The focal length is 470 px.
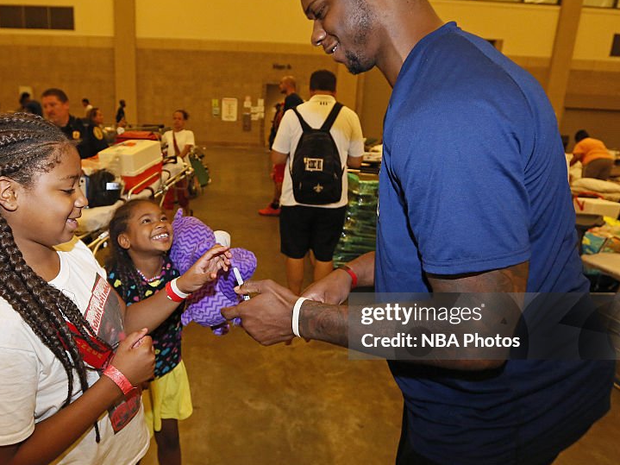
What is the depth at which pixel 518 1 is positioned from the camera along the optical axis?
18.0m

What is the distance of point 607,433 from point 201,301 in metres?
3.06

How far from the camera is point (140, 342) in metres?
1.33

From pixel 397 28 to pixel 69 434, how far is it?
4.61 ft

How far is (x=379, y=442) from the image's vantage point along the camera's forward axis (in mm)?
3095

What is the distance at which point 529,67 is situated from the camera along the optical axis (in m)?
18.8

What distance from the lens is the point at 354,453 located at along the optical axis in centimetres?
297

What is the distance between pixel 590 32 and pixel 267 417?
20.9 metres

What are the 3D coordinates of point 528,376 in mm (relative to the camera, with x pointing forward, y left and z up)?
(1307, -569, -379)

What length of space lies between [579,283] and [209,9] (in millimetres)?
17902

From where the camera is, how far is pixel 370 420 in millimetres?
3288

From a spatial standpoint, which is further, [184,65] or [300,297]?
[184,65]

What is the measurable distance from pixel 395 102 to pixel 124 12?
18.1 metres

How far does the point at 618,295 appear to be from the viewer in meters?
3.77

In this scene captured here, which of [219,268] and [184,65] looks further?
[184,65]

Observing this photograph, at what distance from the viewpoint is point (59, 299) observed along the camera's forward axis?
125 centimetres

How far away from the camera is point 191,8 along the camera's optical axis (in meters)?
16.5

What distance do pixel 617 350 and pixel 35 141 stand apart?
430cm

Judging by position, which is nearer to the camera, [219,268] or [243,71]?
[219,268]

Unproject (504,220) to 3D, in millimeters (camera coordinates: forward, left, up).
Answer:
(1003, -393, 26)

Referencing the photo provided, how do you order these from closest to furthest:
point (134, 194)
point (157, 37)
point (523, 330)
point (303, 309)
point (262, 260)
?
point (523, 330) < point (303, 309) < point (134, 194) < point (262, 260) < point (157, 37)

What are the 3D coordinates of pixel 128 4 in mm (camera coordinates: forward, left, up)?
(16003, 6537, 8208)

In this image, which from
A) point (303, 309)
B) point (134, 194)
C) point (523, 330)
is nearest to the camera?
point (523, 330)
